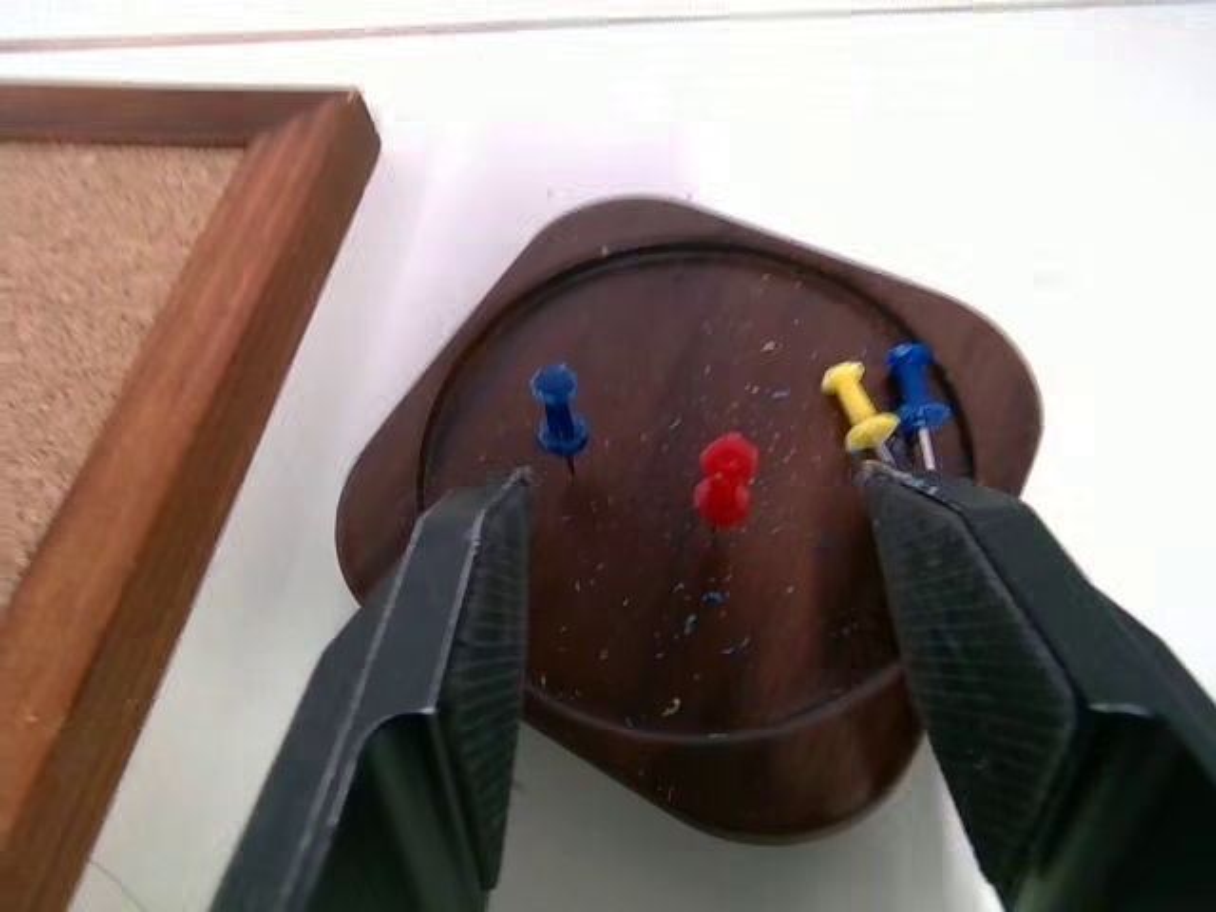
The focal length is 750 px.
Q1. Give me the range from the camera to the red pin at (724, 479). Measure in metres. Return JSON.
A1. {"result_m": 0.107}

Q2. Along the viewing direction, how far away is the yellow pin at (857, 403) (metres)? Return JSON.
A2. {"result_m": 0.119}

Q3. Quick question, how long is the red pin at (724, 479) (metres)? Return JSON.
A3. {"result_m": 0.014}

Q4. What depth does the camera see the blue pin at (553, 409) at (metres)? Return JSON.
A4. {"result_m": 0.102}

